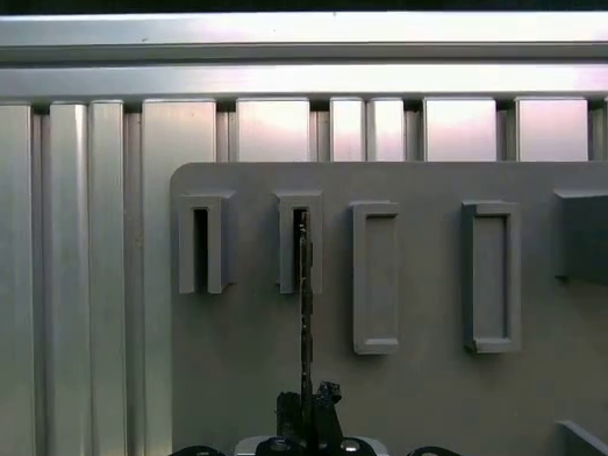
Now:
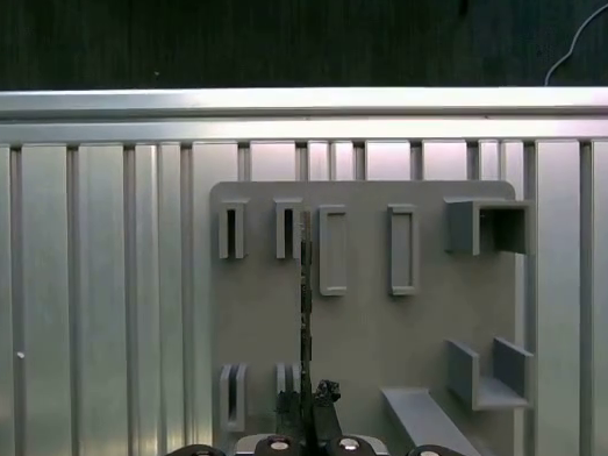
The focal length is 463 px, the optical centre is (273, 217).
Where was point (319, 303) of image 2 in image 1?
[350, 363]
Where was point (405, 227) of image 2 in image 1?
[495, 238]
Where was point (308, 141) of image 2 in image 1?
[331, 97]
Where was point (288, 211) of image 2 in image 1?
[300, 211]
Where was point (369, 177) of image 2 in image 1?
[429, 156]
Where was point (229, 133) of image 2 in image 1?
[203, 84]
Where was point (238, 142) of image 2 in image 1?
[218, 99]
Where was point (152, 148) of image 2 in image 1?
[78, 109]
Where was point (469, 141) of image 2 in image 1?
[591, 98]
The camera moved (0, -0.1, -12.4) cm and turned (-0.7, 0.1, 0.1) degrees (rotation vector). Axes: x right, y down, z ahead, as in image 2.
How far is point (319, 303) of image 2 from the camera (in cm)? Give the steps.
In image 1: (350, 363)
Lens distortion: small
Without the rotation = (350, 363) rotated by (0.7, -0.1, -0.1) degrees = (349, 357)
Disparity in y = 357 - 303 = 54 px
Pixels from centre = 357 - 217 = 140 px
Depth = (focal length * move down - pixels from centre * move ahead) / disparity = (463 * (-0.1) - 140 * (-12.4)) / 54 = (-46.3 - (-1736)) / 54 = 1689.7 / 54 = 31.3 cm
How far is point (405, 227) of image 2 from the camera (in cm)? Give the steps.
In image 1: (495, 238)
Lens distortion: small
Without the rotation = (495, 238) rotated by (0.7, -0.1, -0.1) degrees = (494, 232)
Disparity in x = 494 - 405 = 89 px
Pixels from centre = 494 - 273 = 221 px
Depth = (focal length * move right - pixels from centre * move ahead) / disparity = (463 * 0 - 221 * (-12.4)) / 89 = (0 - (-2740.4)) / 89 = 2740.4 / 89 = 30.8 cm
